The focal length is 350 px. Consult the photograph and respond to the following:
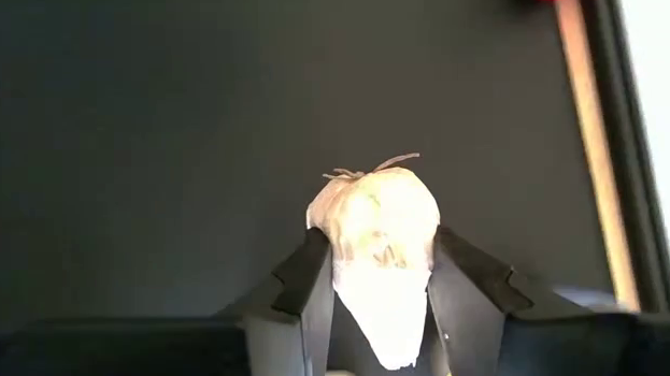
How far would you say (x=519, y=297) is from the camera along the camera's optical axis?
0.06 metres

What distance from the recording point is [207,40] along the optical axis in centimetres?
31.1

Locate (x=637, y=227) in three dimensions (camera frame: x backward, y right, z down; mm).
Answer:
(-296, 261, 34)

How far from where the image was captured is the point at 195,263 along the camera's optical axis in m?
0.31

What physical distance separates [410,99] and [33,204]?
34.9cm

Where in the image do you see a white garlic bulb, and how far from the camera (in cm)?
(378,227), 9.3 cm

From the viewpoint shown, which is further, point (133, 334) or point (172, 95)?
point (172, 95)

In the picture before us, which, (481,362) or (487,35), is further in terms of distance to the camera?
(487,35)

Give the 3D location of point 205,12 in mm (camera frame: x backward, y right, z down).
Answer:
(-312, -117, -159)

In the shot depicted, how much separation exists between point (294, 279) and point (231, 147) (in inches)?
10.15

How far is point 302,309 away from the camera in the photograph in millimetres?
60

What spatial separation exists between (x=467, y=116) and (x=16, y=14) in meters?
0.41

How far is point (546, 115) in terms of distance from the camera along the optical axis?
1.023ft

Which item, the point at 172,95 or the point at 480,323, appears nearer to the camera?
the point at 480,323

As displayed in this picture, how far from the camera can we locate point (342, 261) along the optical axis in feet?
0.31

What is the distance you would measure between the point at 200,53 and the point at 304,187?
15.3 centimetres

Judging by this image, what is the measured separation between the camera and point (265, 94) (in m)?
0.31

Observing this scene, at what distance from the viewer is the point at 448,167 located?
31.1cm
